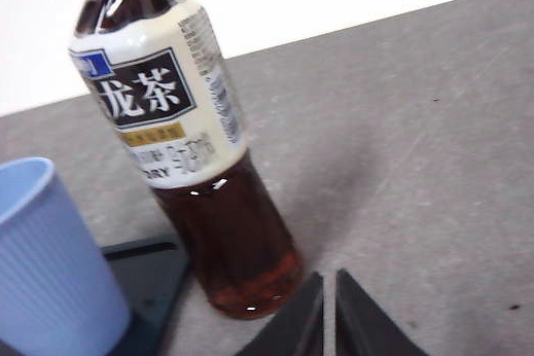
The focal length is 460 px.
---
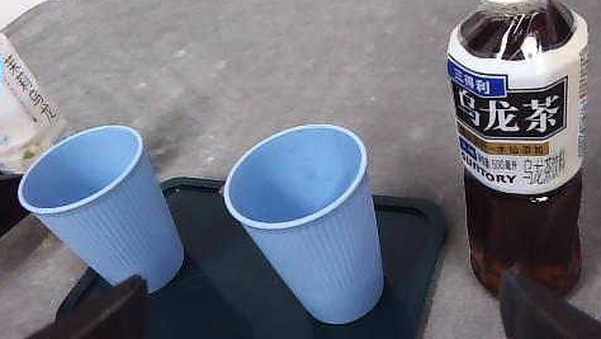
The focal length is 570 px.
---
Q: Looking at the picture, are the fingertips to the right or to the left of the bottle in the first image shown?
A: right
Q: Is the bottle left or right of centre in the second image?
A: right
